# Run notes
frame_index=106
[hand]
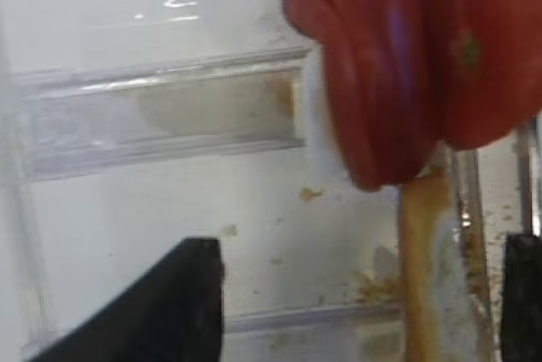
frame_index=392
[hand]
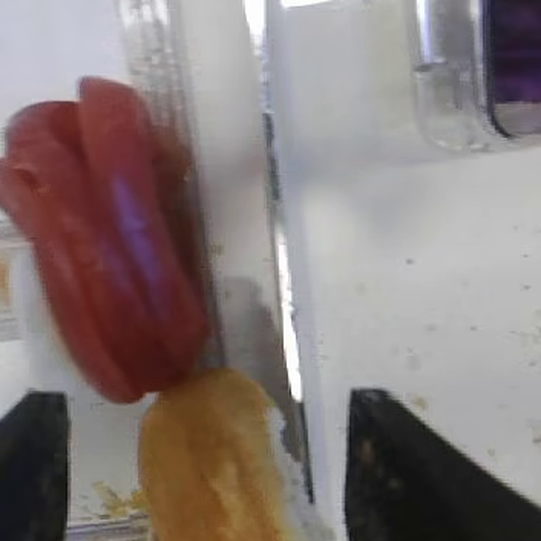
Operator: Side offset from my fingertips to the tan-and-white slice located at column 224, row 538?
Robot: Right 0.5cm.
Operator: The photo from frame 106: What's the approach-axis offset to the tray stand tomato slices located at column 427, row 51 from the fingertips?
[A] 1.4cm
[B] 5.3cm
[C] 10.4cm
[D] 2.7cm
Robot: C
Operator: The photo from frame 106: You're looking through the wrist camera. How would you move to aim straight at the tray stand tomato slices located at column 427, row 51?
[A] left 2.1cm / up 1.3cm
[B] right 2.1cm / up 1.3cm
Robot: B
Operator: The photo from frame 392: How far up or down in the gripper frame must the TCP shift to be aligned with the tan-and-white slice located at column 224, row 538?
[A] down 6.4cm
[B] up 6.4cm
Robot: A
